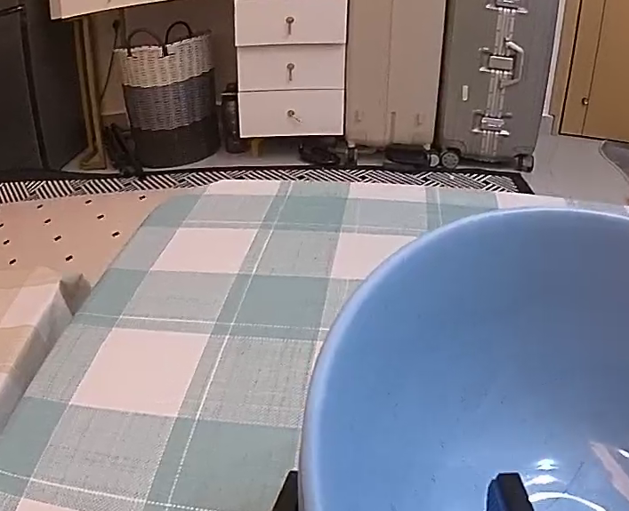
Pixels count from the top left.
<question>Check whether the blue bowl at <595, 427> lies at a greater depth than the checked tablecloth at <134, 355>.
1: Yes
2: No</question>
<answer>2</answer>
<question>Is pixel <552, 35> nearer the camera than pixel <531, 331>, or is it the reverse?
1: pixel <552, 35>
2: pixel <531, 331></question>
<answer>2</answer>
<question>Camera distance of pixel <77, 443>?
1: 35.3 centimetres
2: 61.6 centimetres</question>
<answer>1</answer>
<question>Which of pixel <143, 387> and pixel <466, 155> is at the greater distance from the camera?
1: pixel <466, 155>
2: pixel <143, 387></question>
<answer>1</answer>
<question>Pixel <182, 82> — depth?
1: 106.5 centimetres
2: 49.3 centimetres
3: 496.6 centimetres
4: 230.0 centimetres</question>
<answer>4</answer>
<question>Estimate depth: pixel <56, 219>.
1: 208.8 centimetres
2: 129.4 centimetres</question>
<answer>1</answer>
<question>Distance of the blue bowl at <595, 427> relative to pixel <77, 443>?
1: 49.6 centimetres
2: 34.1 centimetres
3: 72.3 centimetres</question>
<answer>2</answer>
